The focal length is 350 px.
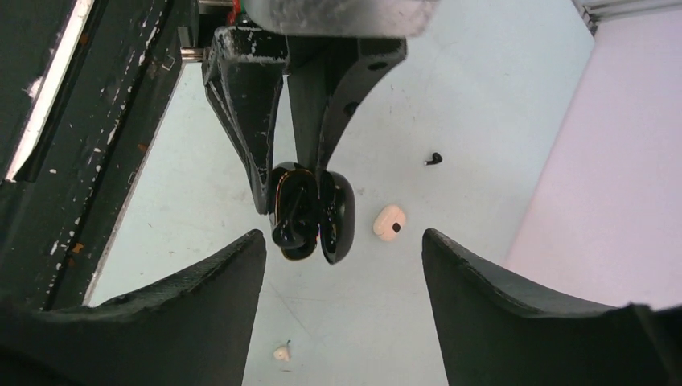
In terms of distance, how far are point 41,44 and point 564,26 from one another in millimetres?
803

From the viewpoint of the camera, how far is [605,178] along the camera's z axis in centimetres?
65.1

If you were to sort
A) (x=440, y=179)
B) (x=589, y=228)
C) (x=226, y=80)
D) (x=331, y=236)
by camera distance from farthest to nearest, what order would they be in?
(x=589, y=228), (x=440, y=179), (x=331, y=236), (x=226, y=80)

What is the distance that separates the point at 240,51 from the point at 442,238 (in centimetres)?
9.1

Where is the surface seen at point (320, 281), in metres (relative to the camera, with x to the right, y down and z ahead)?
(-0.034, 0.126, 0.496)

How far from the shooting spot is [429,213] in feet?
1.917

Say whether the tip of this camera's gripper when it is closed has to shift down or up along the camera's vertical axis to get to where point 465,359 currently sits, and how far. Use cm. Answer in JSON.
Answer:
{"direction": "down", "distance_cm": 2.6}

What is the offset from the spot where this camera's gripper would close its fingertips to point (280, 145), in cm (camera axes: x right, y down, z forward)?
(-7.3, -7.3, 25.5)

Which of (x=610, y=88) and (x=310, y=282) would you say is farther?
(x=610, y=88)

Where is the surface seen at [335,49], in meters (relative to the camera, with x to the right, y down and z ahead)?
(-0.003, -0.057, 0.137)

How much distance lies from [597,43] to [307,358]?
0.862 meters

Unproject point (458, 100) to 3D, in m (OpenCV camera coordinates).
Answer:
(0.186, -0.150, 0.560)

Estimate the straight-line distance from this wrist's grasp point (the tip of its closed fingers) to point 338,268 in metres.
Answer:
0.371

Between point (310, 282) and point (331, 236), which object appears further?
point (310, 282)

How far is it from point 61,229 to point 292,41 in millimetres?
322

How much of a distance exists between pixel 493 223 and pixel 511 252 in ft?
0.363

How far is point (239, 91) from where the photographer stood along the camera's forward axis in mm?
125

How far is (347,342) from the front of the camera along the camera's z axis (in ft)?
1.815

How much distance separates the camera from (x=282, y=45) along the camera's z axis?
0.356 feet

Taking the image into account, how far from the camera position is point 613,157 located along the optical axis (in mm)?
653

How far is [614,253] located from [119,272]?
0.753m

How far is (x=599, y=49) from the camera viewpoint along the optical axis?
28.92 inches

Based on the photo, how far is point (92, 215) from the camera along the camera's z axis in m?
0.334

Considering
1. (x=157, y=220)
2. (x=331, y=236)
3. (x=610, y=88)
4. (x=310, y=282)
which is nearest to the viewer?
(x=331, y=236)

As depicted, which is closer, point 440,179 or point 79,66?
point 79,66

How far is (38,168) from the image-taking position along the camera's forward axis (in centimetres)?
30.1

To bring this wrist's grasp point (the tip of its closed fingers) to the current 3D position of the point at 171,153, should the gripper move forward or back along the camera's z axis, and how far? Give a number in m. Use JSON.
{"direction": "forward", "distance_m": 0.207}
